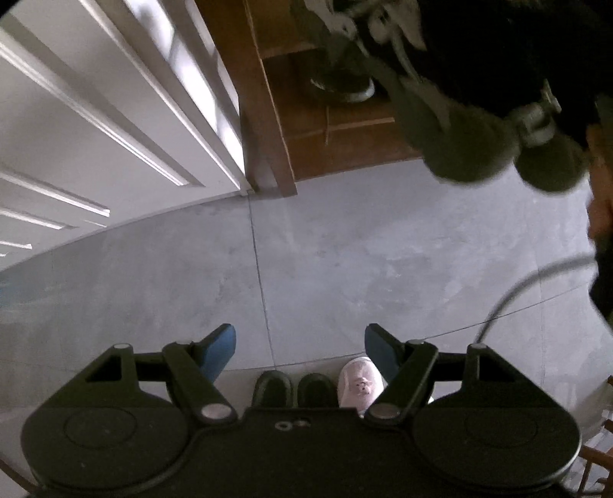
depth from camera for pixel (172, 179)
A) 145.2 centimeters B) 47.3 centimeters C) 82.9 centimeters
B
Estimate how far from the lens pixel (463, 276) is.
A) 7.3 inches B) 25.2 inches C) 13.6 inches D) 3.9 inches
B
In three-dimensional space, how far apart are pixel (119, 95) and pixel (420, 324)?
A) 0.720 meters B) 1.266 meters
A
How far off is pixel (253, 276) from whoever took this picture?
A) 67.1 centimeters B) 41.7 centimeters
A
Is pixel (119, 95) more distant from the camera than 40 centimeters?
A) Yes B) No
B
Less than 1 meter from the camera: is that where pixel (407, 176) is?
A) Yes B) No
A
